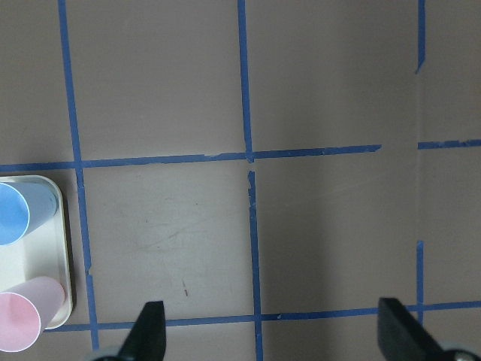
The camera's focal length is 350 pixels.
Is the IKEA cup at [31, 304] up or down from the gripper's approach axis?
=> Down
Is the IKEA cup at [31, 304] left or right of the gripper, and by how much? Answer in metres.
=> Left: 0.294 m
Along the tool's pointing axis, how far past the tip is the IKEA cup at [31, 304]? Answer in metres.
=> Around 0.288 m
